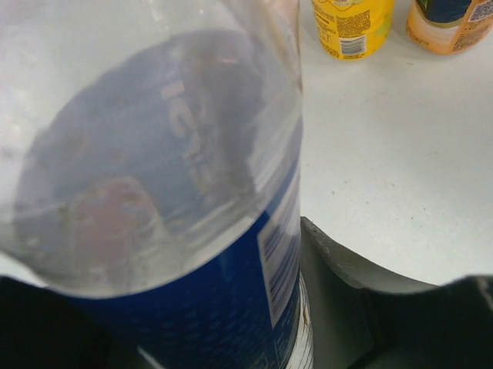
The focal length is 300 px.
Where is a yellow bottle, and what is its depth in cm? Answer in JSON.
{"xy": [353, 26], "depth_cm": 24.4}
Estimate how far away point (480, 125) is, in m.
0.261
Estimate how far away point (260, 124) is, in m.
0.314
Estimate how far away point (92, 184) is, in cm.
24.6
